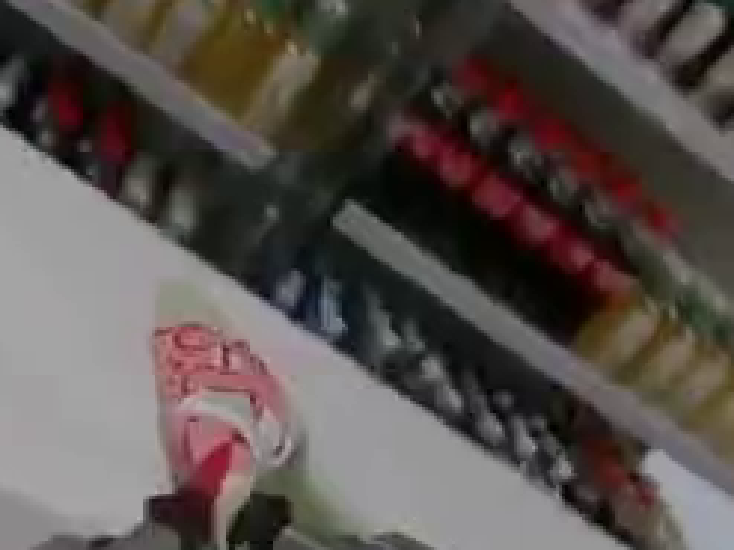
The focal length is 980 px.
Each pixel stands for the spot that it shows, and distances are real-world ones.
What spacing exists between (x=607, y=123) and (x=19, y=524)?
4.989 ft

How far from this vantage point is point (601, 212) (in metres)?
1.460

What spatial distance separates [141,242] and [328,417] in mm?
140

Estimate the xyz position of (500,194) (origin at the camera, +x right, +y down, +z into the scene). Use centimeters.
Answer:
(17.3, -10.9, 140.4)

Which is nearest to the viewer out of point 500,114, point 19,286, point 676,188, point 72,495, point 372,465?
point 72,495

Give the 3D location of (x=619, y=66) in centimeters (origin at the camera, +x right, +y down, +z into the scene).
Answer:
(31.2, -26.6, 134.7)

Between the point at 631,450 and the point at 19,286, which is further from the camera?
the point at 631,450

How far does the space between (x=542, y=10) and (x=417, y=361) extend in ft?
1.677

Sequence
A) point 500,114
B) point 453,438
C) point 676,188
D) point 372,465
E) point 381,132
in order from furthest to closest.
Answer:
point 676,188, point 500,114, point 381,132, point 453,438, point 372,465

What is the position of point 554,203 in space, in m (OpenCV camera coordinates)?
(0.247, -0.098, 1.435)

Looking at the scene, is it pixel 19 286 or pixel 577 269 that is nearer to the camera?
pixel 19 286

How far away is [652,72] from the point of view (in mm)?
1353

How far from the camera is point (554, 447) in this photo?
5.298ft

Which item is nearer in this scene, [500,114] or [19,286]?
[19,286]

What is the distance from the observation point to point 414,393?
4.788 ft

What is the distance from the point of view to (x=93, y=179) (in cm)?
124.8

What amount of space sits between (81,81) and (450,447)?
3.033ft

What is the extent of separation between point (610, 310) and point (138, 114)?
74.2 cm

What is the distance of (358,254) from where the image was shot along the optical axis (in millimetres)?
1596

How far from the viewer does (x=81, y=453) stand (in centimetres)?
34.1

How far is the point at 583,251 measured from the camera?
1.460m

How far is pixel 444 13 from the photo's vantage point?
117.0 centimetres

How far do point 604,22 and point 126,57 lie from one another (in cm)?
63.5
